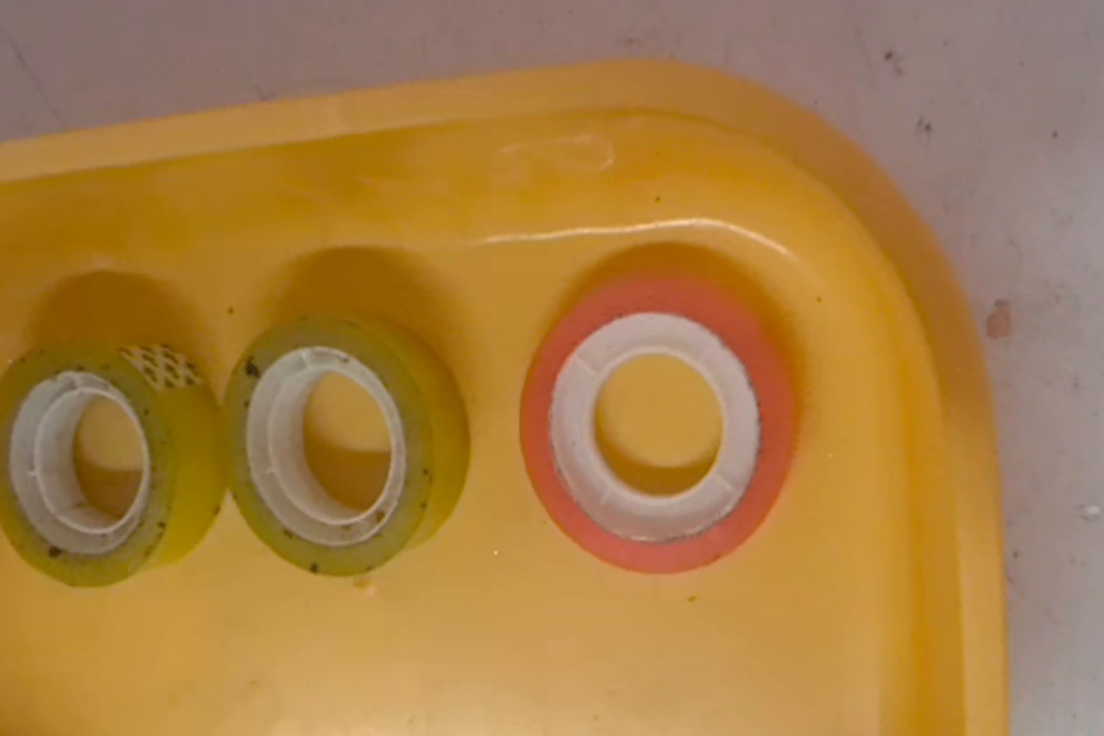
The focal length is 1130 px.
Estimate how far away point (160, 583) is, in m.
0.254
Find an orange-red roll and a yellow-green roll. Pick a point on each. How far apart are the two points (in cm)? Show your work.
Orange-red roll: pixel (658, 549), depth ≈ 21.6 cm
Yellow-green roll: pixel (175, 490), depth ≈ 23.1 cm
Gap in the image plane ≈ 9.8 cm
Depth gap = 23.1 − 21.6 = 1.5 cm
Distance = √(gap in the image plane² + depth gap²) = √(9.8² + 1.5²) = 9.9 cm
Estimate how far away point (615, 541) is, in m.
0.218
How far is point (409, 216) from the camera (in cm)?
22.1
